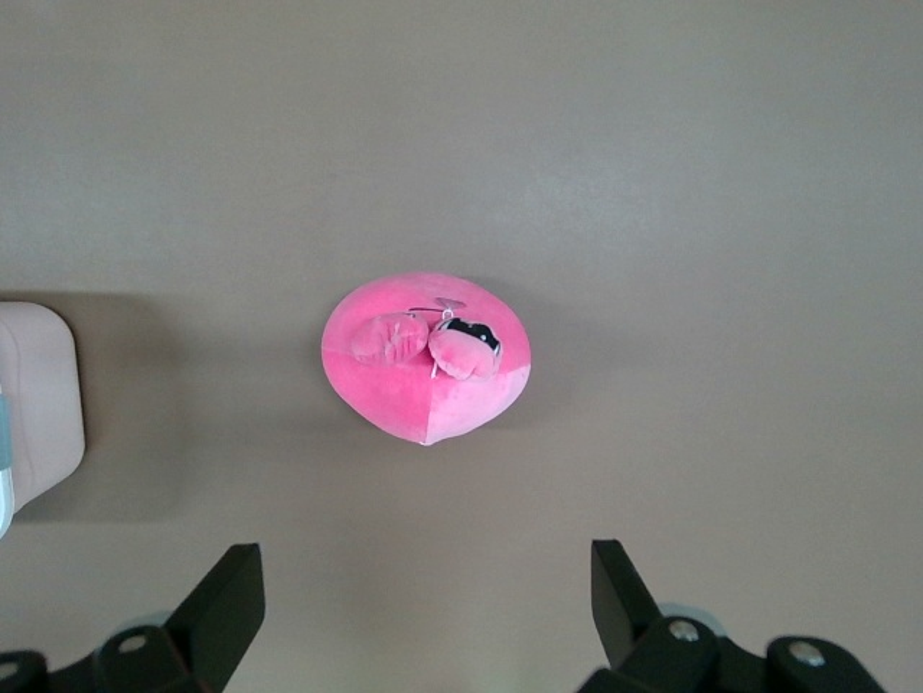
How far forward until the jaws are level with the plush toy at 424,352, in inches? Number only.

10.5

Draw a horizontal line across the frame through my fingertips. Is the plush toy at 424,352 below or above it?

above

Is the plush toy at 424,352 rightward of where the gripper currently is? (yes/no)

no

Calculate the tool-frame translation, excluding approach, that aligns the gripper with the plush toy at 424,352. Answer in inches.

left: 0.7, then up: 1.0

